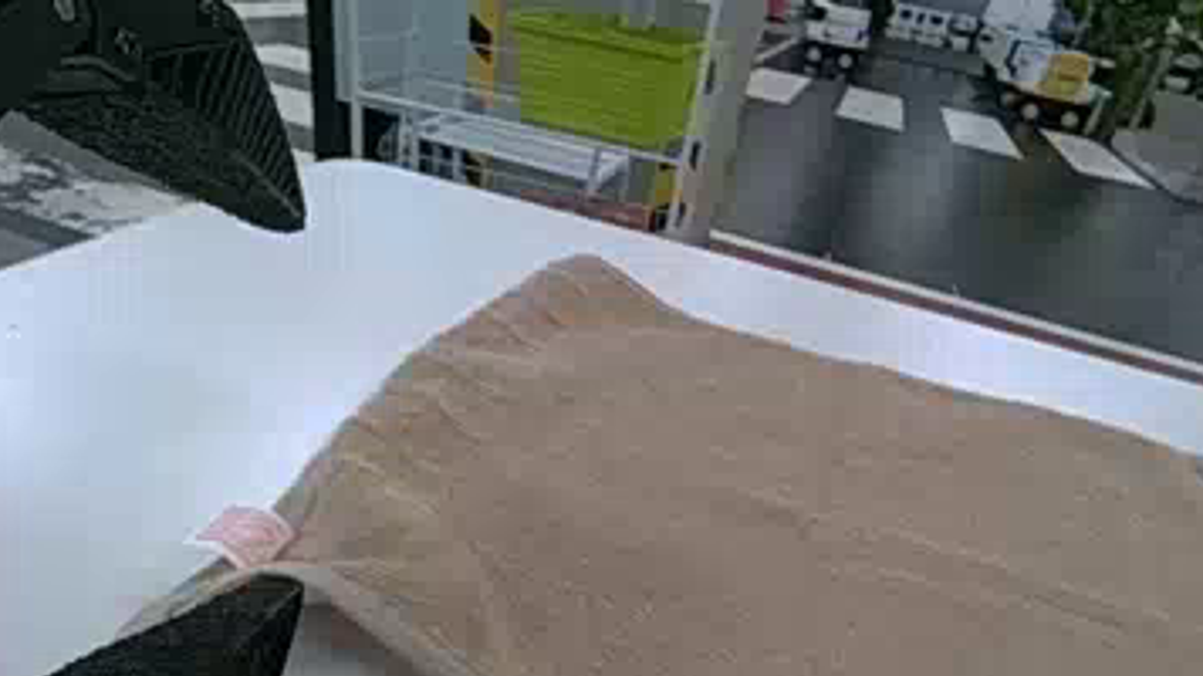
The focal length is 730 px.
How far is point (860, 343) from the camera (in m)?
0.469
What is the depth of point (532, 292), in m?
0.443
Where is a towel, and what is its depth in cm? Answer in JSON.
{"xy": [809, 583], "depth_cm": 28.1}
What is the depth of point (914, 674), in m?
0.251
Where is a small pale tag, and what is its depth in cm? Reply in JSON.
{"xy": [248, 532], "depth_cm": 26.1}
